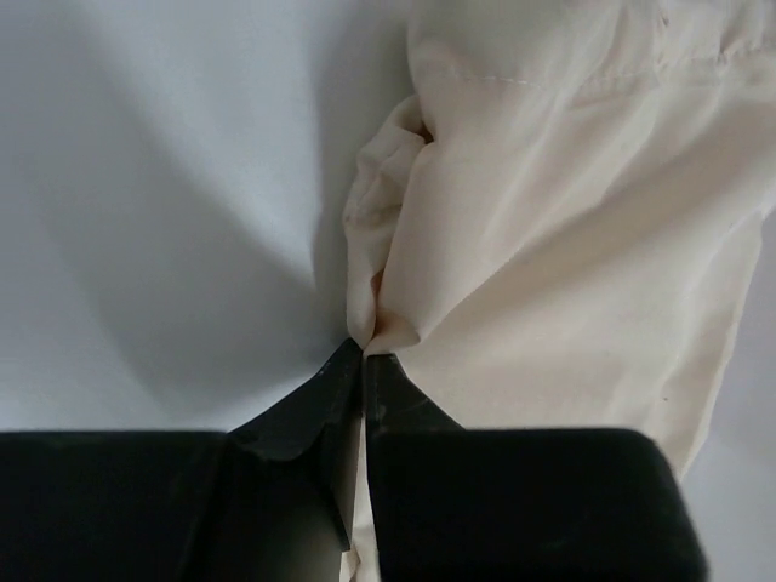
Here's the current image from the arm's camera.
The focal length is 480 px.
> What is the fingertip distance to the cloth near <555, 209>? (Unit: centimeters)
Approximately 7.9 cm.
